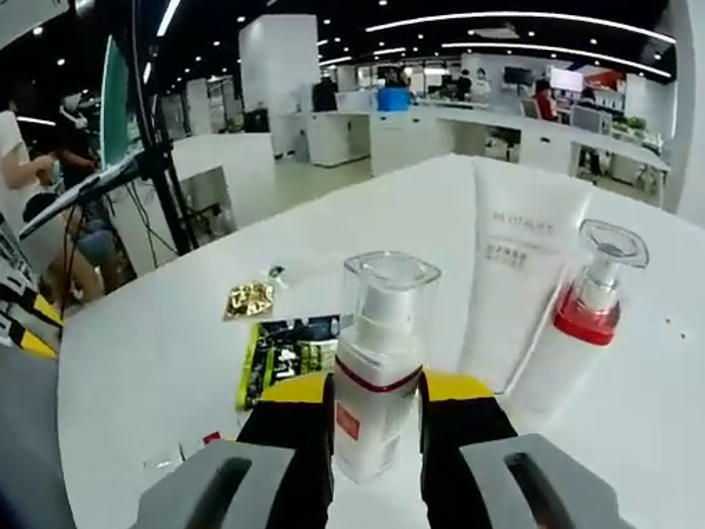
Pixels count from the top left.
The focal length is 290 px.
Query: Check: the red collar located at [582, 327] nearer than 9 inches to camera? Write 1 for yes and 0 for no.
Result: 1
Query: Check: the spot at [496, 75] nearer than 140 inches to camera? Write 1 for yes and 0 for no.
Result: 0
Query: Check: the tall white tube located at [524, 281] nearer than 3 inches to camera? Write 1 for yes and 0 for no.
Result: 0
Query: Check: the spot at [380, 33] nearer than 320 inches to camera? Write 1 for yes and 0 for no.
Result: 1
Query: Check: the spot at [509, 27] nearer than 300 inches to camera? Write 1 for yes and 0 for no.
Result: 1
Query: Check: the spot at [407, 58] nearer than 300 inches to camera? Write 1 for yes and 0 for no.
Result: 1
